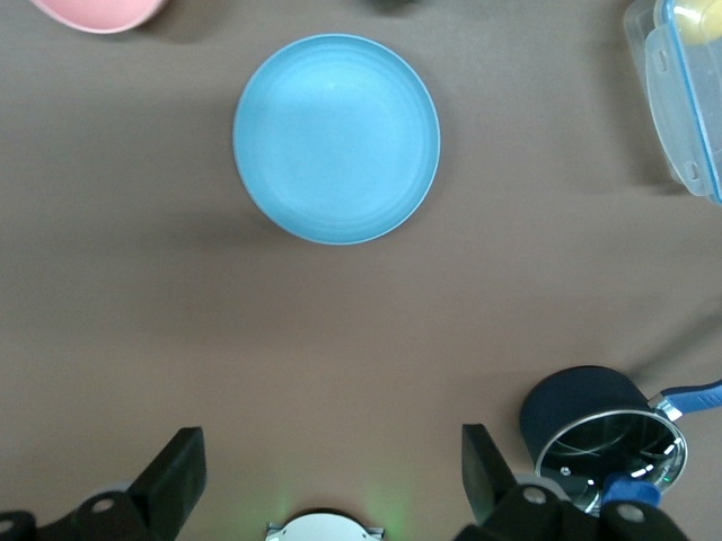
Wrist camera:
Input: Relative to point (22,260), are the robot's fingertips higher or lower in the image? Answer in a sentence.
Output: In the image, the robot's fingertips appear lower than point (22,260).
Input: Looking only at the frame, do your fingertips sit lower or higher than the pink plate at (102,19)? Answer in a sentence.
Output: The fingertips are lower in the frame.
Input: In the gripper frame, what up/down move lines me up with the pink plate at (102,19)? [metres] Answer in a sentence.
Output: In the gripper frame, the vertical correction needed to align with the pink plate at (102,19) is 0.252 meters up.
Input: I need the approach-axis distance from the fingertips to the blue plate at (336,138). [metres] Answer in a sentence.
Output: The approach-axis offset between the TCP and the blue plate at (336,138) is 0.295 meters.
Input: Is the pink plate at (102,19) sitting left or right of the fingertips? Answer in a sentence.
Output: The pink plate at (102,19) lies to the gripper's left.
